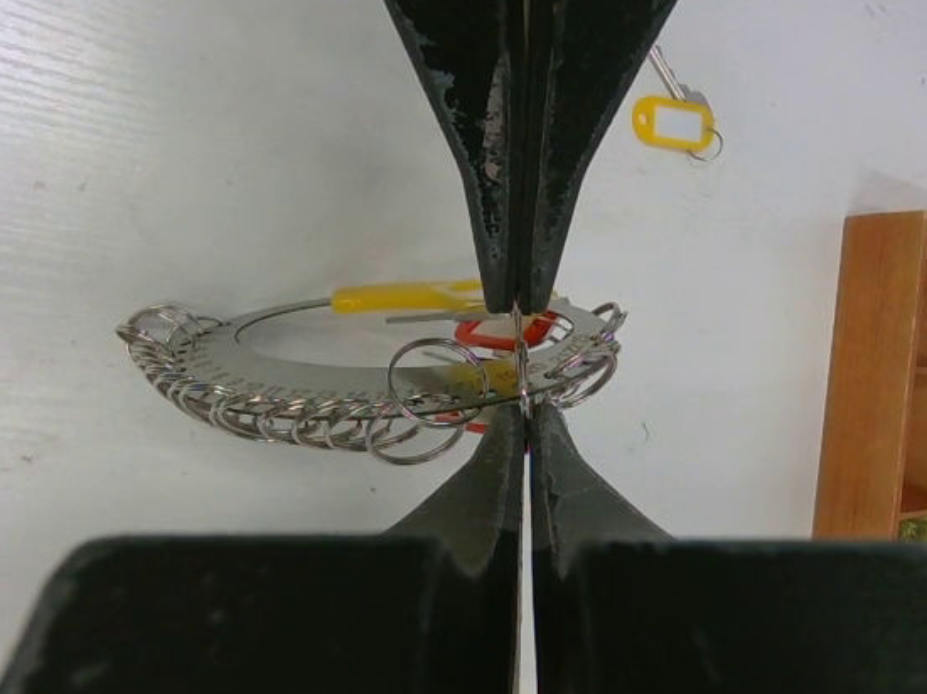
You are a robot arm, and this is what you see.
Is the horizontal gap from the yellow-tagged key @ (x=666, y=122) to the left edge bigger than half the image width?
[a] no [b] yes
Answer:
b
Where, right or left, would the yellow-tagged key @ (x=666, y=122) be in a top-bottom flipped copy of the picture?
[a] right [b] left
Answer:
a
